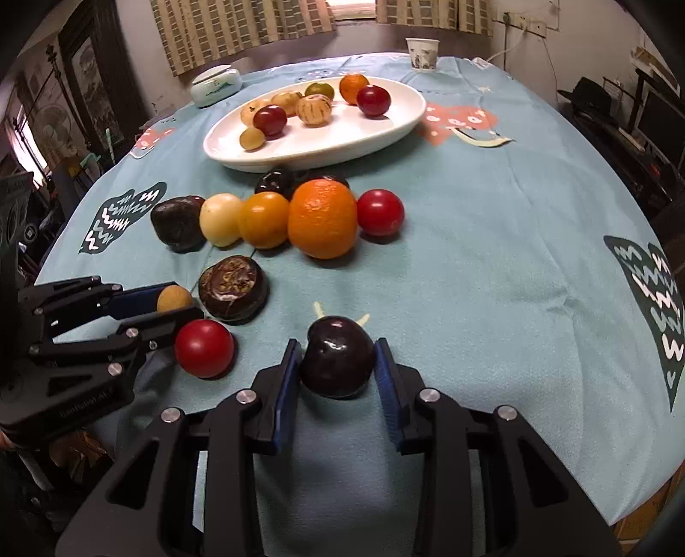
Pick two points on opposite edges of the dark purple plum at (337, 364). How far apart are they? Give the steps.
True span ≈ 3.7 cm
Opposite edges: (329, 398), (349, 318)
Apparent span = sqrt((349 - 329)^2 + (398 - 318)^2) = 82 px
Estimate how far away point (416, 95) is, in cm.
23.7
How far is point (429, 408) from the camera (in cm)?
7.0
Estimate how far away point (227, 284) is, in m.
0.137
